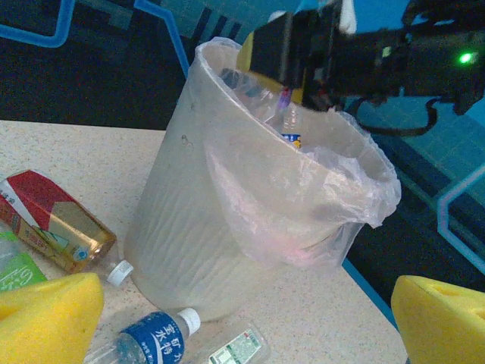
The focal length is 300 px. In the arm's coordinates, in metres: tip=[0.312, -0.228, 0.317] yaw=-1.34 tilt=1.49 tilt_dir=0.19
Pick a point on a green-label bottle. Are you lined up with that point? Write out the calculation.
Green-label bottle: at (11, 265)
Going straight down, the gripper lands: below the picture
Gap right in the picture ≈ -0.126 m
Gap up in the picture ≈ 0.133 m
Picture right, in the arm's axes = (cos(yaw), sin(yaw)) = (cos(-1.34), sin(-1.34)) = (0.229, -0.973)
Picture up, in the arm's axes = (-sin(yaw), cos(yaw)) = (0.973, 0.229)
Move = gap right × picture right + gap up × picture up = -0.126 × (0.229, -0.973) + 0.133 × (0.973, 0.229) = (0.101, 0.153) m
Goal = tip + move = (0.312, -0.228) + (0.101, 0.153) = (0.413, -0.075) m
Distance to move = √(0.101² + 0.153²) = 0.183 m
Lined up (within 0.02 m)? 0.183 ≥ 0.02, so no
